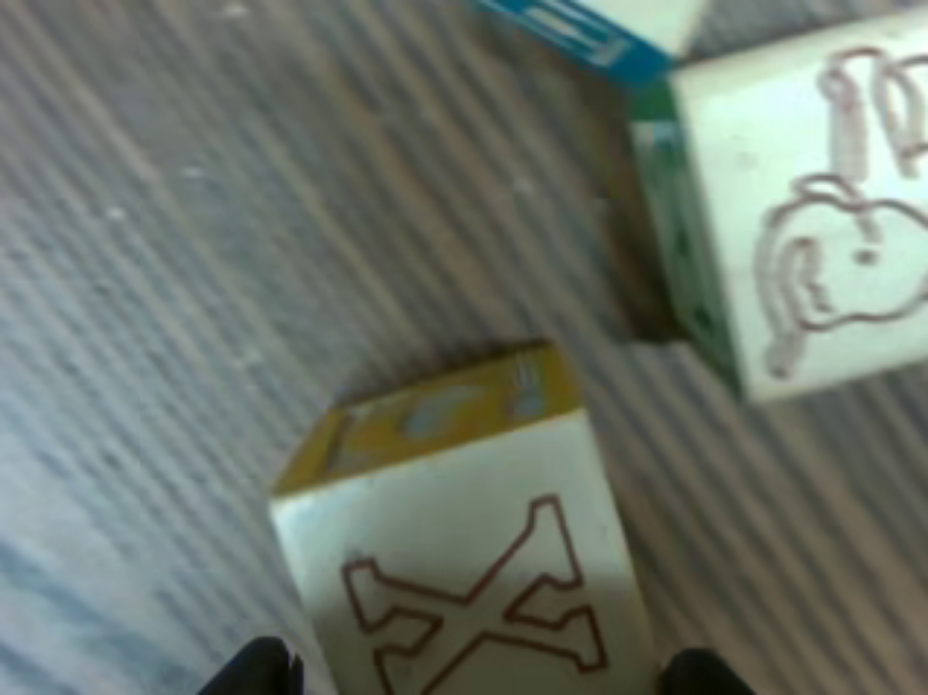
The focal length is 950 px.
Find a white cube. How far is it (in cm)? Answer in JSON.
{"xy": [847, 150], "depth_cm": 7.8}
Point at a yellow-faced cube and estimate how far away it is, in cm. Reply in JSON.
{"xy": [445, 509], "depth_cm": 8.7}
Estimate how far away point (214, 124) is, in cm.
10.6
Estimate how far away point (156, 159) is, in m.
0.11
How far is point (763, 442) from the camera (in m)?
0.12
